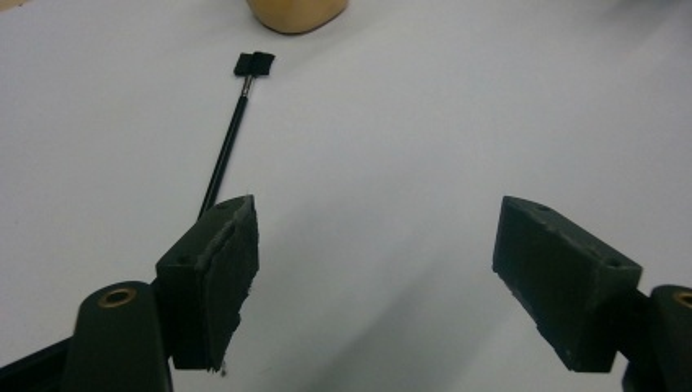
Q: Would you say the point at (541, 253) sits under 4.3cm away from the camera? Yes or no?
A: No.
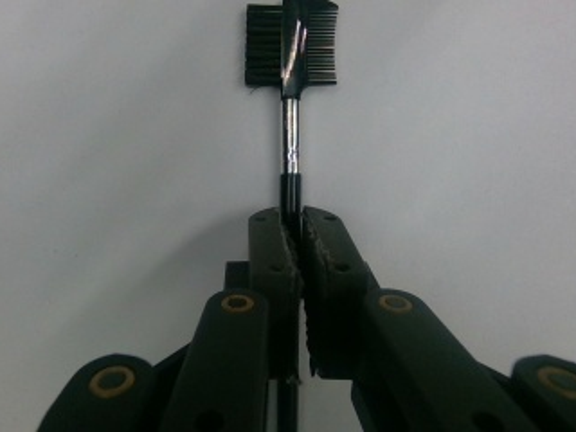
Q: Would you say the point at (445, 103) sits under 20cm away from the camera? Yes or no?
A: Yes.
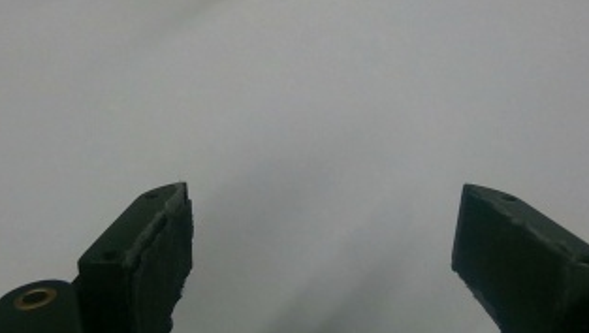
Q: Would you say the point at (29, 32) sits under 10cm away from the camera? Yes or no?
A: No.
